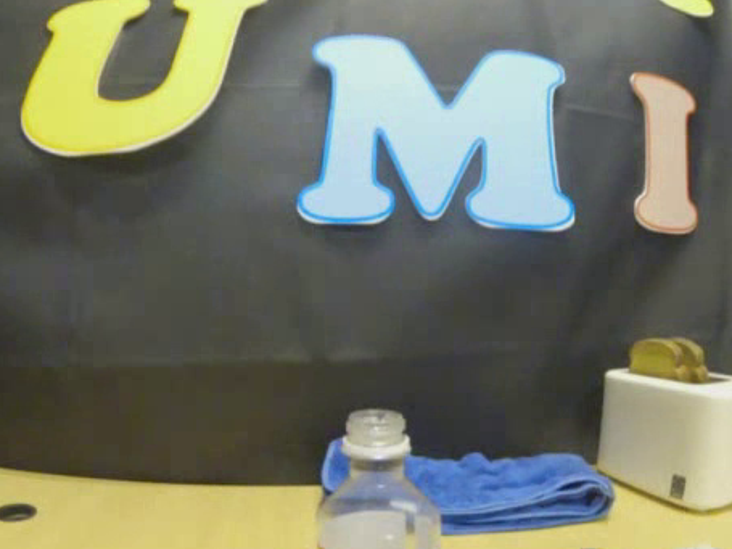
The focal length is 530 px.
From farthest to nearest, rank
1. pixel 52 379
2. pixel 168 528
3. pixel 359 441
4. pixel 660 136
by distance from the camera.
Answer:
pixel 660 136
pixel 52 379
pixel 168 528
pixel 359 441

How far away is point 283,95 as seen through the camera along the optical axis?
649 millimetres

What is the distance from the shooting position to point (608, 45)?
727mm

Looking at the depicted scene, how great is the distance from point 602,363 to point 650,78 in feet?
1.875

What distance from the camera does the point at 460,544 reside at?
17.16 inches

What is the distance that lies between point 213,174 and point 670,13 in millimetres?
900

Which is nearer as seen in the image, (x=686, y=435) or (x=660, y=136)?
(x=686, y=435)

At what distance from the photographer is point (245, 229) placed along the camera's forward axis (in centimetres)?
62.3

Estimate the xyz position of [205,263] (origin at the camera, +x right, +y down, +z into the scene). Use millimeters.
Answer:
(-199, -20, 614)

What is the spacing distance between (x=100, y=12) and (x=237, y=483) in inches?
32.61

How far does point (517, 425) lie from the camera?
63.0 cm

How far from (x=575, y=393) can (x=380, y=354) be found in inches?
10.96

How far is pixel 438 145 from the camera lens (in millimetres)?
657

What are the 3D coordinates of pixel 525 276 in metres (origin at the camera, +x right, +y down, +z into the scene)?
(0.208, 0.000, 0.651)

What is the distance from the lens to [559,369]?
2.112 ft

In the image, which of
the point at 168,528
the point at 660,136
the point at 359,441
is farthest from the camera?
the point at 660,136

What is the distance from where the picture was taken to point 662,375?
540 mm

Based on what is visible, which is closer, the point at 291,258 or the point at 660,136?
the point at 291,258

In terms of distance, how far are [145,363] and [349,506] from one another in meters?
0.474

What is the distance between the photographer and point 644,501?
49.1cm

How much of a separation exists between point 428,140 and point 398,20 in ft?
0.792

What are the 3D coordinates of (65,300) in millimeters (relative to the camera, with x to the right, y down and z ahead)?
(-400, 23, 595)
